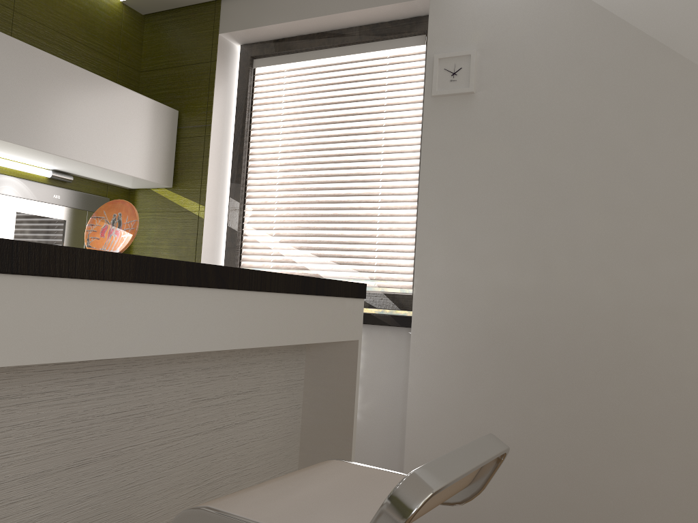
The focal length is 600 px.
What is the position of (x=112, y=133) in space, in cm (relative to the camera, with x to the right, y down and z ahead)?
(-116, -63, 295)

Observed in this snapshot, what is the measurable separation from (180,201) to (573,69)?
6.85ft

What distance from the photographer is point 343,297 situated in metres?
1.96

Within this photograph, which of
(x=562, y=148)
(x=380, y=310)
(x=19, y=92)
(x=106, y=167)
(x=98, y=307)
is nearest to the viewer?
(x=98, y=307)

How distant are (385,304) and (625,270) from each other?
1.10 meters

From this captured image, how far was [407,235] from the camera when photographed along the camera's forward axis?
2931mm

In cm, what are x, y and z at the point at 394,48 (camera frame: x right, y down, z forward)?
(23, -107, 302)

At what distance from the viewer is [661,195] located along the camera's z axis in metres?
2.18

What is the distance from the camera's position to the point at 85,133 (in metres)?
2.81

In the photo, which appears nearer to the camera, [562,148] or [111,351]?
[111,351]

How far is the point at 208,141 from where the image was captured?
327 centimetres

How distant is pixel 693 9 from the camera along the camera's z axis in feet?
7.19

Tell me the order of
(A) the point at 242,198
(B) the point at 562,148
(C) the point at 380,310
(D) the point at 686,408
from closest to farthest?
(D) the point at 686,408, (B) the point at 562,148, (A) the point at 242,198, (C) the point at 380,310

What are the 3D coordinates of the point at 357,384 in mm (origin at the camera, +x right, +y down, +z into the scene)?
(29, 421, 2070)

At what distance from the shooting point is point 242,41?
3381 mm

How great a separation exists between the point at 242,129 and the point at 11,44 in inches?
47.5

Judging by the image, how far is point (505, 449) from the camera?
103 centimetres

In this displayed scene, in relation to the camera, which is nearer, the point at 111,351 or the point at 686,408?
the point at 111,351

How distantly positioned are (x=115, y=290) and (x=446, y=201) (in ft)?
5.52

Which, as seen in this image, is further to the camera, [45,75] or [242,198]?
[242,198]

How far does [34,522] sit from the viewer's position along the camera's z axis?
1.21 metres

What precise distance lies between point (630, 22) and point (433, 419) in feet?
5.64

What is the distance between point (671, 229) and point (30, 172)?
9.20 ft
